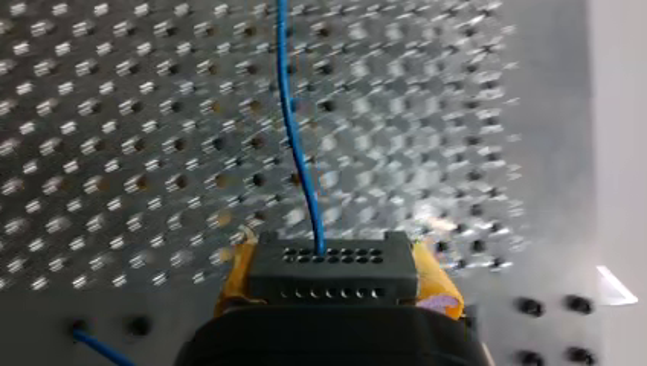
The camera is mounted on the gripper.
Q: How long would a straight line from the black connector at (x=331, y=276) to the spot at (x=217, y=206) be (meters)? Number only.
A: 0.145
Q: How far does the camera sit from the black connector at (x=331, y=276) (meters)? Number only.
A: 0.109
Q: Camera distance of the spot at (x=96, y=220) (meters)? Number only.
A: 0.235
Q: Estimate the camera's range to the spot at (x=600, y=188). I need it in meters. Number only.
A: 0.274
Q: Is the spot at (x=231, y=87) in excess of 0.1 meters from the lens? Return a boolean.
A: true
Q: Need depth of the spot at (x=217, y=206) from the camera. I need it in meters. Number only.
A: 0.241
Q: Let me know the depth of the spot at (x=275, y=61). I need it in meters. Number only.
A: 0.243
Q: what is distance of the spot at (x=55, y=246) to the camera
I need it in meters. Number only.
A: 0.234
